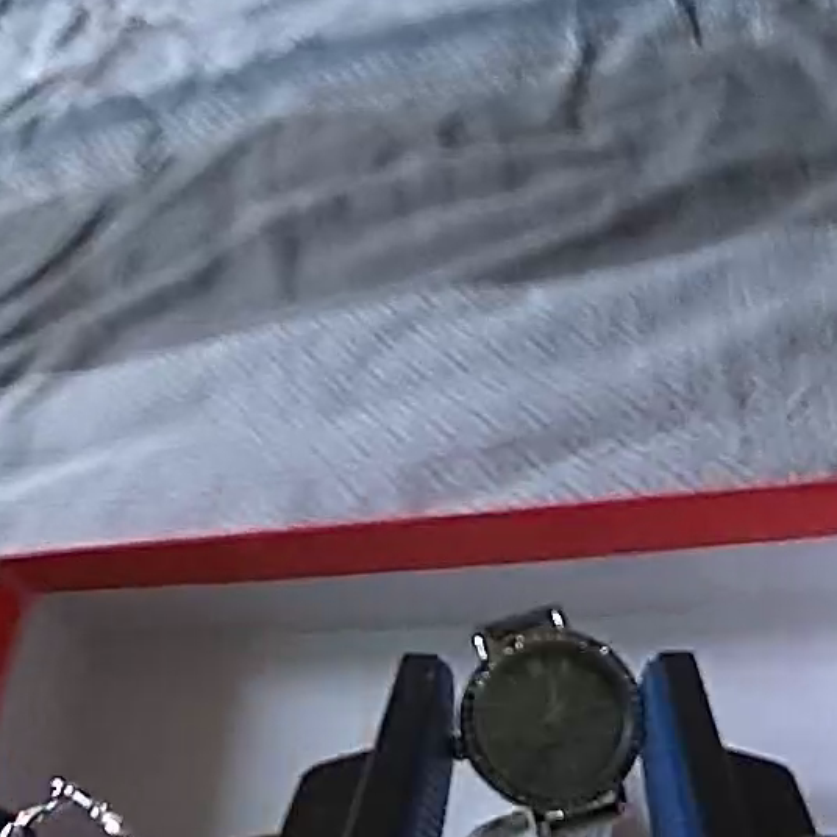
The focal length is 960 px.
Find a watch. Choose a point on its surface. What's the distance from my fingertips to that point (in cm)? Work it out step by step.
Where the fingertips would meet: pixel (555, 694), depth: about 12.9 cm
Watch: pixel (548, 714), depth: about 11.2 cm
Ahead = object depth - fingertip depth = 11.2 - 12.9 = -1.7 cm
Right of the fingertips: about -0.1 cm
Down from the fingertips: about -0.2 cm
Straight-line distance = sqrt(ahead^2 + right^2 + down^2) = sqrt((-1.7)^2 + (-0.1)^2 + (-0.2)^2) = 1.7 cm
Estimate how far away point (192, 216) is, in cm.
36.6
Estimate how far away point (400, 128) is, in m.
0.377
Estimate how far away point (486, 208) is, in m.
0.318
